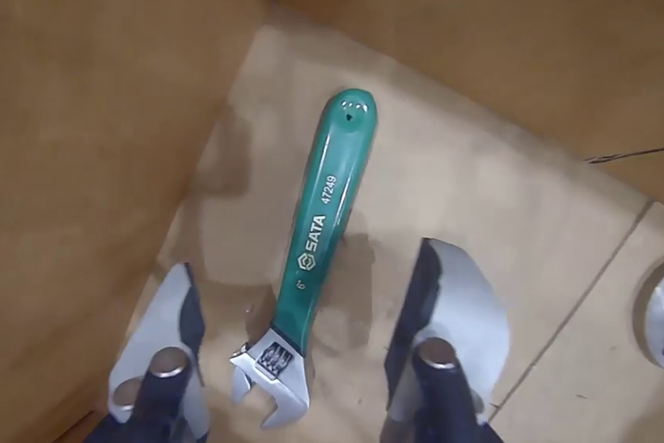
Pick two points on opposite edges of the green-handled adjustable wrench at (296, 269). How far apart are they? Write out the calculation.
Actual size: about 12.9 cm
Endpoints: (267, 391), (339, 92)
Apparent size = sqrt((339 - 267)^2 + (391 - 92)^2) = 308 px
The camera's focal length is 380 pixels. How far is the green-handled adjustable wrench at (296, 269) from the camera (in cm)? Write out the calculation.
Depth = focal length * actual size / apparent size = 380 * 12.9 / 308 = 15.9 cm
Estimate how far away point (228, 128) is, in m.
0.160
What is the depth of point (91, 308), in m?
0.139
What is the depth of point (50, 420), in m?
0.153
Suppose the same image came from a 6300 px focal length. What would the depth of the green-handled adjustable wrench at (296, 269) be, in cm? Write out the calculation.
Depth = focal length * actual size / apparent size = 6300 * 12.9 / 308 = 263.9 cm
